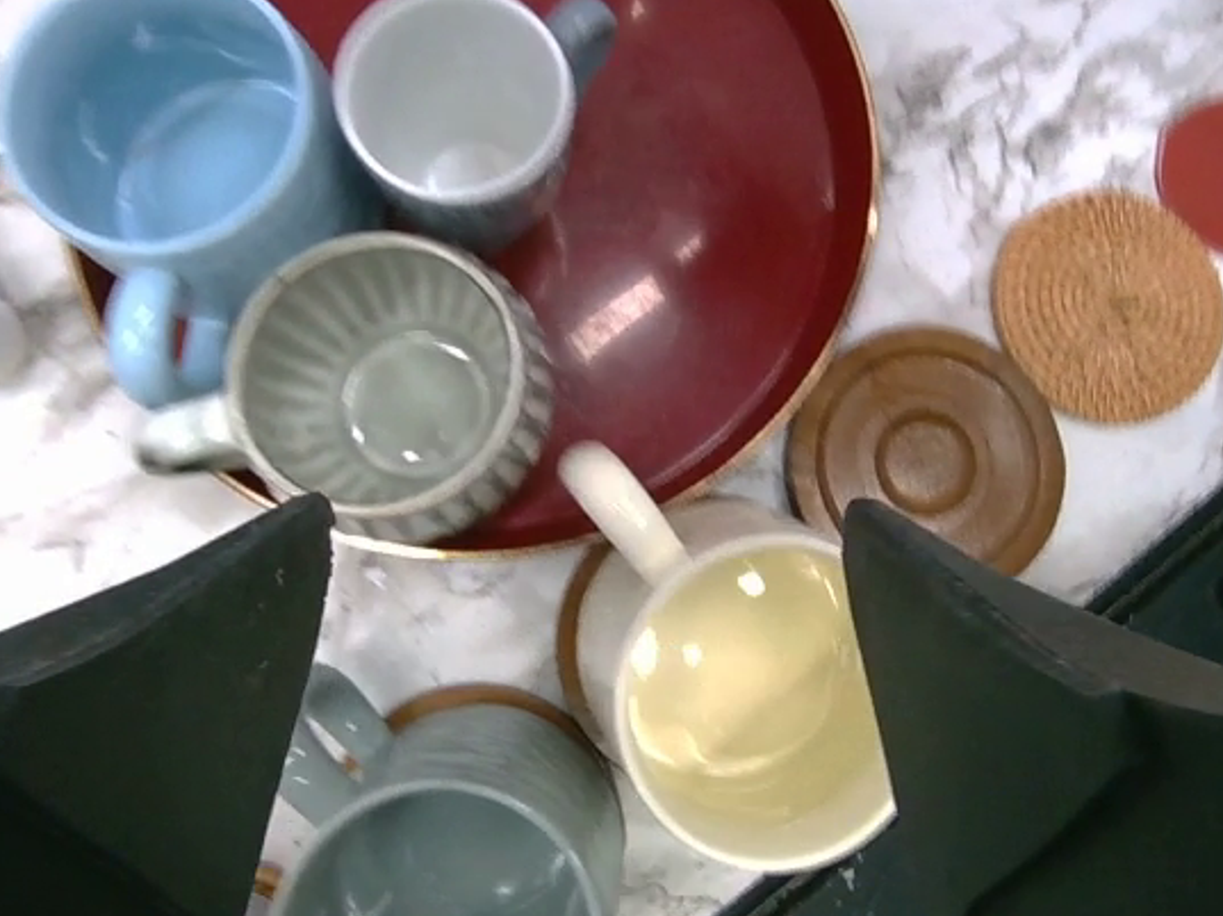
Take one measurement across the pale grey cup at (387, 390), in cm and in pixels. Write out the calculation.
Physical span ~ 9.8 cm
Edge pixels: (233, 335), (540, 444)
Span in pixels = sqrt((540 - 233)**2 + (444 - 335)**2) = 326 px
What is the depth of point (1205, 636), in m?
0.352
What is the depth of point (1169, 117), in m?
0.384
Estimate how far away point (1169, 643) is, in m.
0.351
